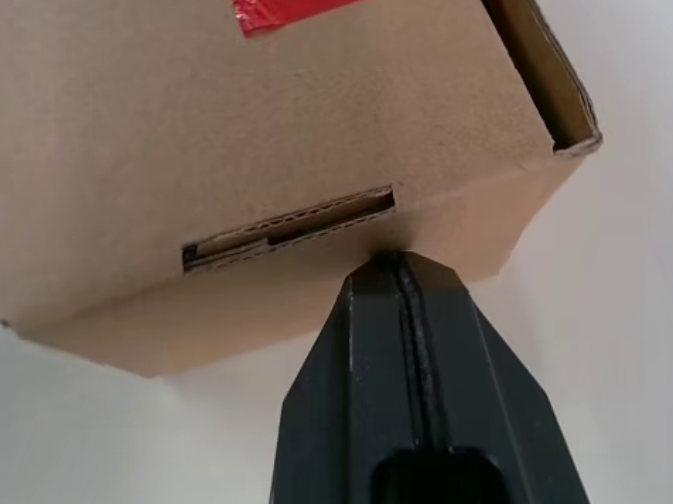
Q: Along the viewing direction, how far away is pixel 416,150?
A: Approximately 8.1 centimetres.
Q: Guess how far pixel 168,230 is from the lens.
A: Depth: 8.2 centimetres.
Q: Give me the depth of pixel 79,237.
A: The camera is 8.3 centimetres from pixel 79,237.
Q: Estimate how far from the lens pixel 95,12 is.
A: 9.8 centimetres from the camera.
Q: Give me the direct distance from pixel 95,12 to pixel 26,98.
A: Estimated: 1.9 centimetres.
